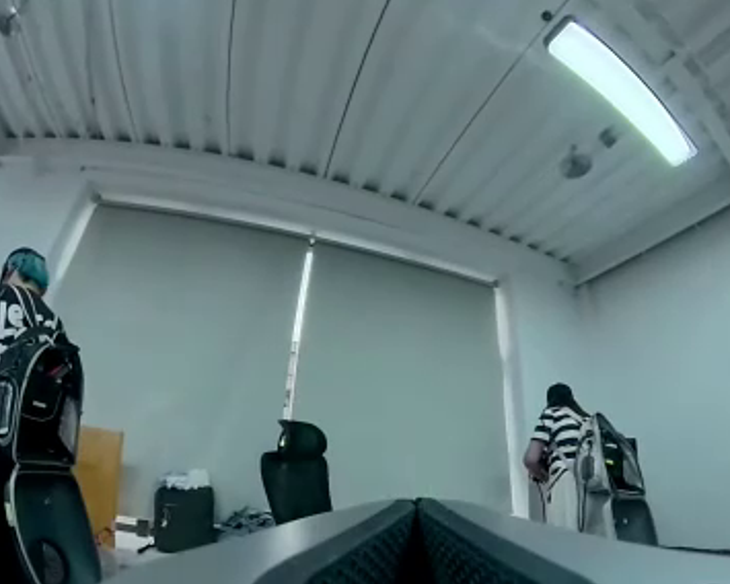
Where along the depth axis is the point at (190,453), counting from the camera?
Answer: 5.7 feet
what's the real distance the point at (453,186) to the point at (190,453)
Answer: 8.7 feet
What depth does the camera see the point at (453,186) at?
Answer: 7.7 feet
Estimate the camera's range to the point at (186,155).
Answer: 7.9 feet
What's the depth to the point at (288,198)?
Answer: 8.2 feet
